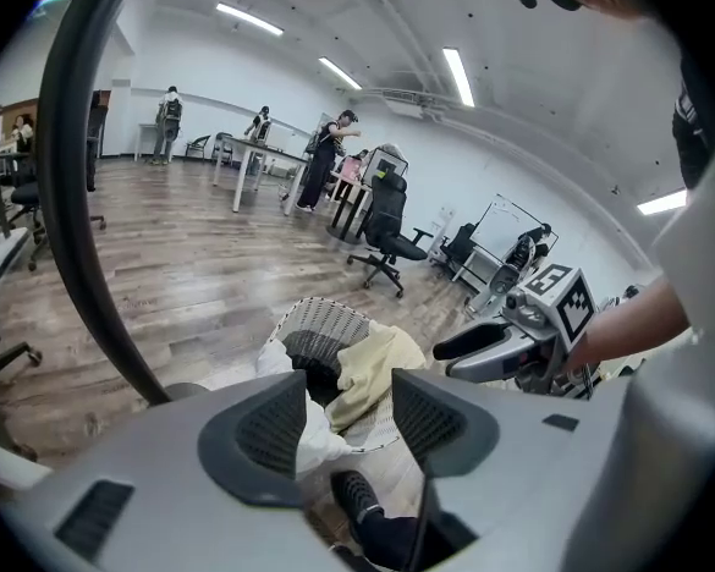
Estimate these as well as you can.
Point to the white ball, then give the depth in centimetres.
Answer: There isn't a white ball in this view.
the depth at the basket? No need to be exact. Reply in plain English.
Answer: Looks like 62 cm.
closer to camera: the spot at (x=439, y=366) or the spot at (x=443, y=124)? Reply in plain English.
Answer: It's the spot at (x=439, y=366).
